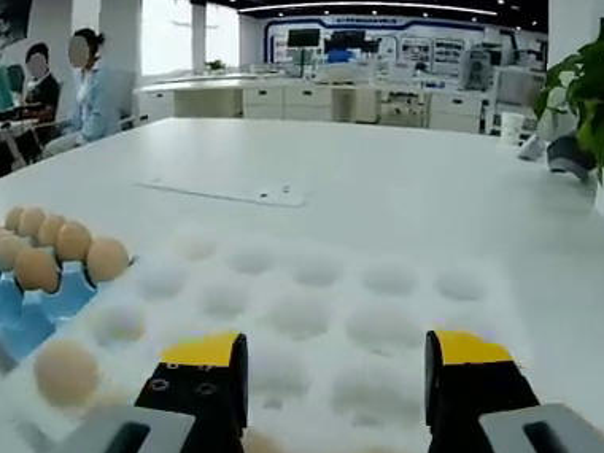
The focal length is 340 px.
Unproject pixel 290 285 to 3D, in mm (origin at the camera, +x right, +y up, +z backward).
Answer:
(-9, -43, -241)

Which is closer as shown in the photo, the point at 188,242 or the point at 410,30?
the point at 188,242

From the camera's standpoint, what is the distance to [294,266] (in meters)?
0.26

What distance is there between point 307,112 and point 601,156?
8.240ft

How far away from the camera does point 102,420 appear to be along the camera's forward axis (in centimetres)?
5.4

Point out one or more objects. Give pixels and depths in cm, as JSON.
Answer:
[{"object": "white tray", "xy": [299, 309], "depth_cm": 21.8}]

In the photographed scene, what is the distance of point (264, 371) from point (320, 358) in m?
0.03

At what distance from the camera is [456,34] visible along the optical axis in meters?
4.97

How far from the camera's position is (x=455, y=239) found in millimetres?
348

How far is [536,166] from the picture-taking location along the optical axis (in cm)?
59.4

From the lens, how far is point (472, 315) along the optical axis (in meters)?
0.20

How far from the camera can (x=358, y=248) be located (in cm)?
34.2

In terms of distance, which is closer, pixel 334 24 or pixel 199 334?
pixel 199 334

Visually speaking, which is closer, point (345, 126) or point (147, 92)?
point (345, 126)

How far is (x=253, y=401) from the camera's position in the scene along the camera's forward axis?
151 mm

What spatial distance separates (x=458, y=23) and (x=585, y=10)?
3744 mm

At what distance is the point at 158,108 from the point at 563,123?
3.78 meters

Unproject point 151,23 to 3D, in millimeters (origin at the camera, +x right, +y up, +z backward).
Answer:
(-2770, 3428, -4683)
